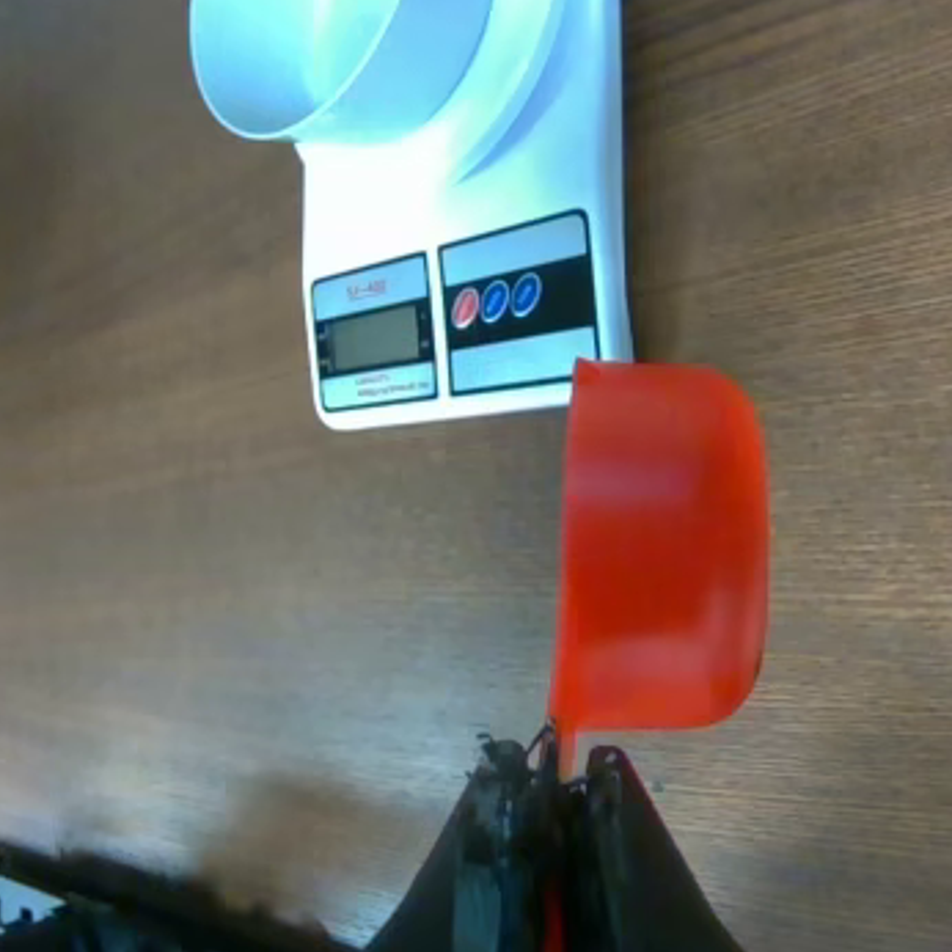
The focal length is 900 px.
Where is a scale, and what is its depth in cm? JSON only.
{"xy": [463, 246], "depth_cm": 32.5}
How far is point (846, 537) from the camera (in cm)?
25.9
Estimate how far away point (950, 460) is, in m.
0.243
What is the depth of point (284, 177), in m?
0.428
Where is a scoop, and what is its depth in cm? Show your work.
Location: (661, 639)
Edges: (654, 727), (676, 368)
Size in the image = √((676 - 654)² + (727 - 368)²) = 360 px
True size ≈ 4.2 cm
Depth = focal length · true size / size in the image = 900 · 4.2 / 360 = 10.5 cm
